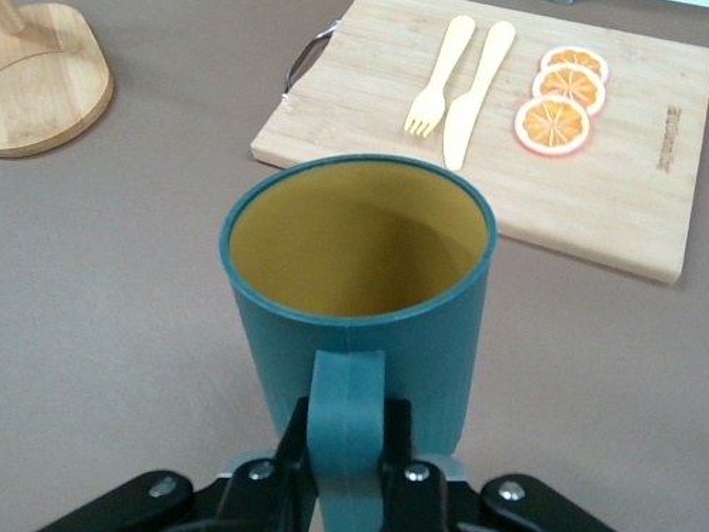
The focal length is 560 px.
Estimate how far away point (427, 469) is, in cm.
11.8
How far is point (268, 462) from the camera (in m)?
0.121
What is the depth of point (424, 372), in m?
0.152
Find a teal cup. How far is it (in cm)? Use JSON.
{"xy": [355, 256], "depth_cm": 20.0}
